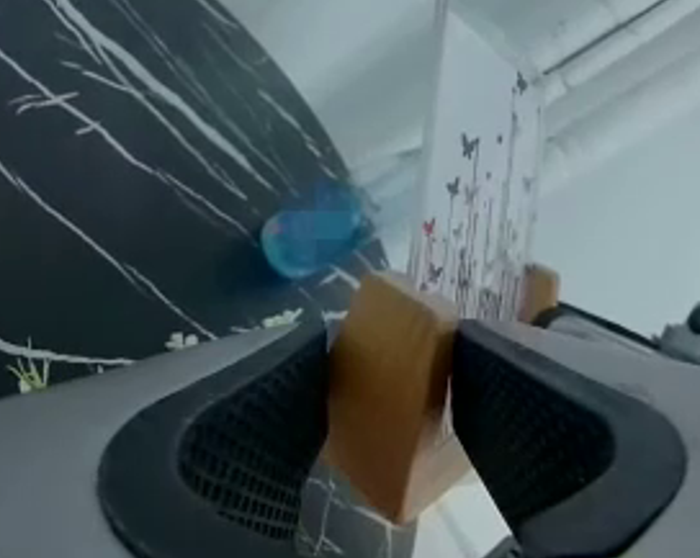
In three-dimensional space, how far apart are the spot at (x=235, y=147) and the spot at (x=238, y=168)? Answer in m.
0.026

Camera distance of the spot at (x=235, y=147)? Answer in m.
0.388

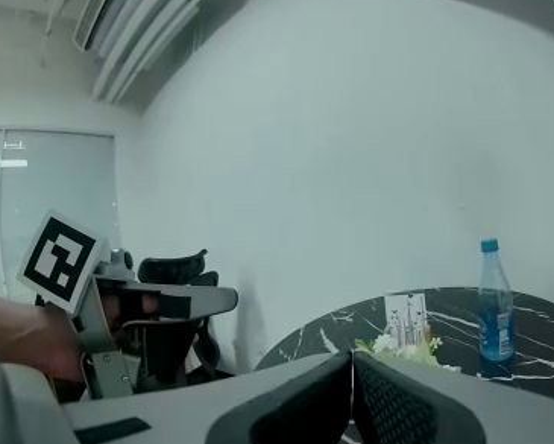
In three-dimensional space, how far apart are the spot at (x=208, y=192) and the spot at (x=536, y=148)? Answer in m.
1.752

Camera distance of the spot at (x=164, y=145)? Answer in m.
2.101

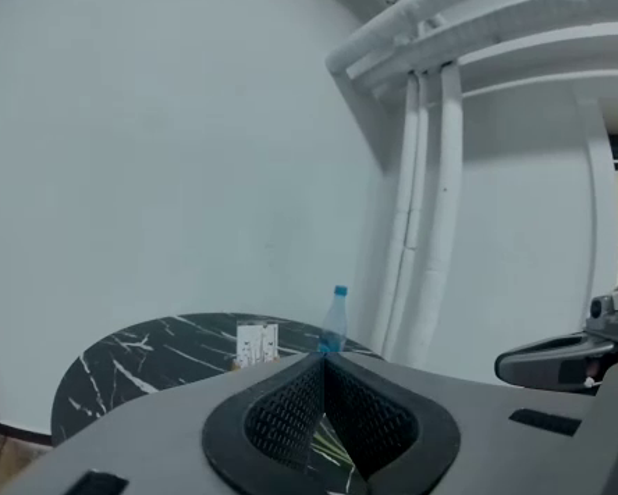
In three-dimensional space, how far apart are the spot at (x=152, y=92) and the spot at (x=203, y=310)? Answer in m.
0.839

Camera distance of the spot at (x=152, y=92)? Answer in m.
0.563

